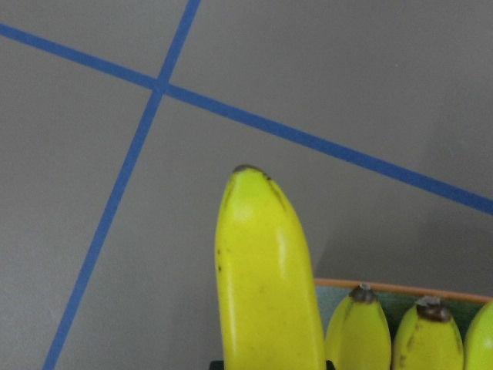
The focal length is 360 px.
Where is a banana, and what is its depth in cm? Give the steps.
Location: (271, 323)
Edge pixels: (215, 273), (311, 265)
Span in pixels = sqrt((311 - 215)^2 + (273 - 265)^2) = 96 px
Actual span ≈ 3.6 cm
Depth = focal length * actual span / span in pixels = 360 * 3.6 / 96 = 13.5 cm
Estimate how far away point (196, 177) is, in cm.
28.8
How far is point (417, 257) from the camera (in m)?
0.259
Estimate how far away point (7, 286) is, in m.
0.312
